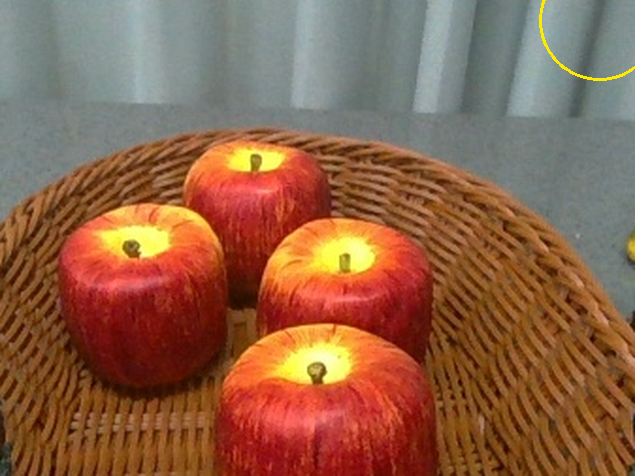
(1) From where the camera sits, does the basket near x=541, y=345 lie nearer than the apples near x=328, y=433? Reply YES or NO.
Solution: NO
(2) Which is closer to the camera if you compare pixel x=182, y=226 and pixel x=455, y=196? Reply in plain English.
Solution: Pixel x=182, y=226, I think.
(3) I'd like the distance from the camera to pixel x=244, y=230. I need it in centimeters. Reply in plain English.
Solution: It's 32.6 centimeters away.
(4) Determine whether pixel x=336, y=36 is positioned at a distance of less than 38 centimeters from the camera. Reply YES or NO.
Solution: NO
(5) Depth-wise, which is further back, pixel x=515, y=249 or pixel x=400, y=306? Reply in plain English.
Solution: My answer is pixel x=515, y=249.
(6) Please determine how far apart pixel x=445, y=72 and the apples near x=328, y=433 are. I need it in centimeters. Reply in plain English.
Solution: Roughly 47.9 centimeters.
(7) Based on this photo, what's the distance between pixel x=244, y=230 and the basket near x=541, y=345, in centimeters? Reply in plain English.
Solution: About 12.8 centimeters apart.
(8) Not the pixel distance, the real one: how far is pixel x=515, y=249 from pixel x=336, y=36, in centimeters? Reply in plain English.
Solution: ~34.8 centimeters
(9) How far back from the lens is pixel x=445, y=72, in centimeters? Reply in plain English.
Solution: Roughly 64.0 centimeters from the viewpoint.
